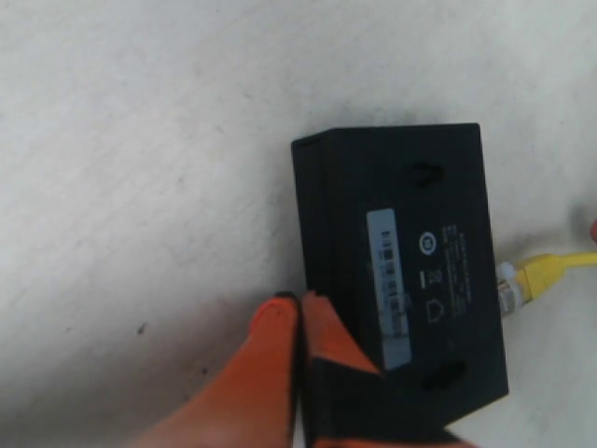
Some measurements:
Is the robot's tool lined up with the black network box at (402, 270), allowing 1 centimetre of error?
No.

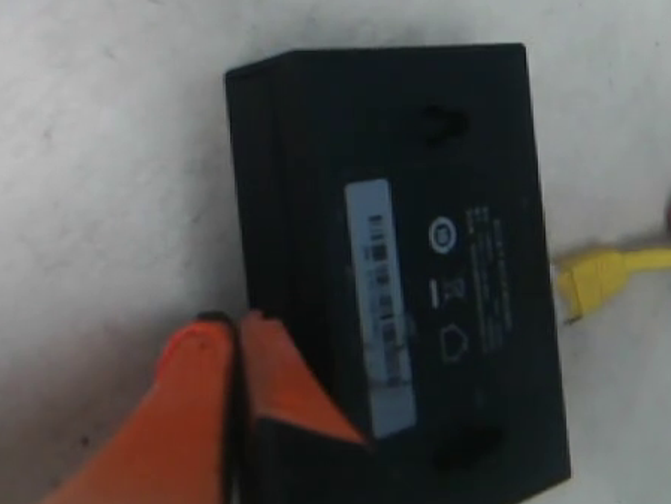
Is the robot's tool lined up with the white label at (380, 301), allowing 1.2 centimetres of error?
No.

